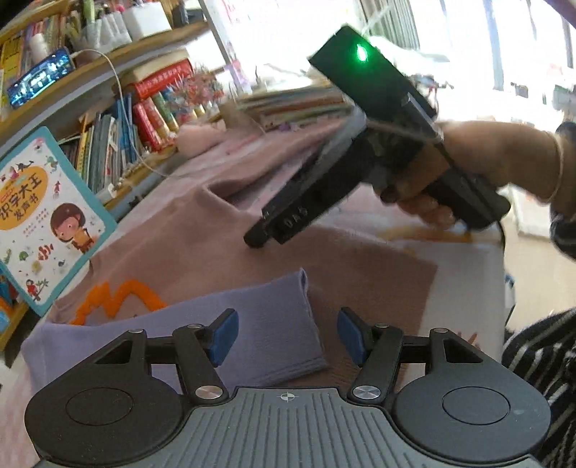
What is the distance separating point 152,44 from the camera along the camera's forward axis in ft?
1.434

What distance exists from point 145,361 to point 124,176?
58.0 centimetres

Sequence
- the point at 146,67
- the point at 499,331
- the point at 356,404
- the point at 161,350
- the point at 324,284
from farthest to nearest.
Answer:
1. the point at 146,67
2. the point at 324,284
3. the point at 499,331
4. the point at 161,350
5. the point at 356,404

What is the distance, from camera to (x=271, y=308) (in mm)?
175

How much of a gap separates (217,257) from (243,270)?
0.037 metres

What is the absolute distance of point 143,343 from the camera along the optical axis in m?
0.079

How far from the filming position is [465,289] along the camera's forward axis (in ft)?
0.483

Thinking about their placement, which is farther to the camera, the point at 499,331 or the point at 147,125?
the point at 147,125

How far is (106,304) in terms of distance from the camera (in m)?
0.242

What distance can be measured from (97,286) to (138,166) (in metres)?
0.355

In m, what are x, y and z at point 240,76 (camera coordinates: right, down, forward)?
(-0.141, -0.497, 0.654)

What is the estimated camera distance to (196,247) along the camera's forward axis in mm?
261

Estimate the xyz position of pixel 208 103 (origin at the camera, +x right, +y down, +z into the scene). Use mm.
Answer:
(-223, -400, 646)

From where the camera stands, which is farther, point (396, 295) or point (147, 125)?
point (147, 125)

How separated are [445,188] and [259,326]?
0.503 feet

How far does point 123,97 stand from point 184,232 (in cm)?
49.9

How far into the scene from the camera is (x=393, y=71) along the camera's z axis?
0.383 feet

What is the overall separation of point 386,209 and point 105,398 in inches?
9.36

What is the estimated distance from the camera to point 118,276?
26.8 centimetres

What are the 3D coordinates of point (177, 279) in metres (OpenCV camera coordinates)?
(-0.105, 0.030, 0.237)

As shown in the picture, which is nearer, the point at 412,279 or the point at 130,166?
the point at 412,279

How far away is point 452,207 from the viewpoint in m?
0.161

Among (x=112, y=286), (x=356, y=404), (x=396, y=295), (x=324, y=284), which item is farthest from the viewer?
(x=112, y=286)
